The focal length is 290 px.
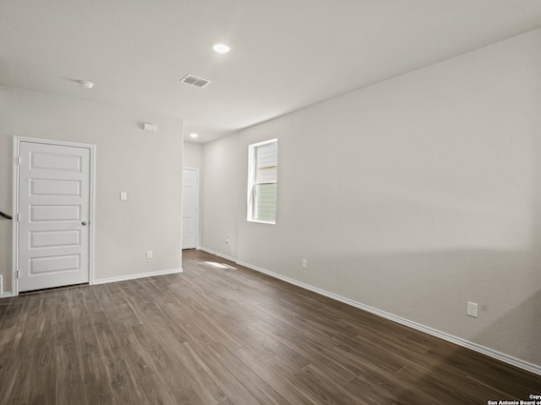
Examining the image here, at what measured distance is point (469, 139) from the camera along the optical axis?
2.69 m

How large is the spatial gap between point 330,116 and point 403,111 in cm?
103

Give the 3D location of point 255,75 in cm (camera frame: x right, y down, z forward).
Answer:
(-18, -144, 325)

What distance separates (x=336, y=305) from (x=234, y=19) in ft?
10.7

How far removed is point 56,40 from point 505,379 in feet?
15.3

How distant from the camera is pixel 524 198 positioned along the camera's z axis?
2392 millimetres

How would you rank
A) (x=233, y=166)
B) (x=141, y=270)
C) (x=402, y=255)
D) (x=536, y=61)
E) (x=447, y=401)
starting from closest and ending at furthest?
1. (x=447, y=401)
2. (x=536, y=61)
3. (x=402, y=255)
4. (x=141, y=270)
5. (x=233, y=166)

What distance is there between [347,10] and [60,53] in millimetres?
2747

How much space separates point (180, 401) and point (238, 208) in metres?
4.24

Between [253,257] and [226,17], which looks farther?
[253,257]

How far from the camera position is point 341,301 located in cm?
377

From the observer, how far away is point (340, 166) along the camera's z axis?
12.7 ft

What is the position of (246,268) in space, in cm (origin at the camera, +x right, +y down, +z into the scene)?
(-46, 126, 546)

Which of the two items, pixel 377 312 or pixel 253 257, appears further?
pixel 253 257

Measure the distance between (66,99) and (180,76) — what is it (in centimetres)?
199

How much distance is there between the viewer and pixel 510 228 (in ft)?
8.07

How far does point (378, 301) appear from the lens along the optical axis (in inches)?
133

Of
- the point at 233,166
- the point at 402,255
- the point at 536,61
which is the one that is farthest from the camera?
the point at 233,166

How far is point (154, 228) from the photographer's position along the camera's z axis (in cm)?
482

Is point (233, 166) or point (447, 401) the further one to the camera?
point (233, 166)

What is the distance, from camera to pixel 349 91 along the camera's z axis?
3700mm

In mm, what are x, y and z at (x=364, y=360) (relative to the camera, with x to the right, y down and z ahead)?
(766, 1303, 2376)

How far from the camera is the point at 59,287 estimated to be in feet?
13.2
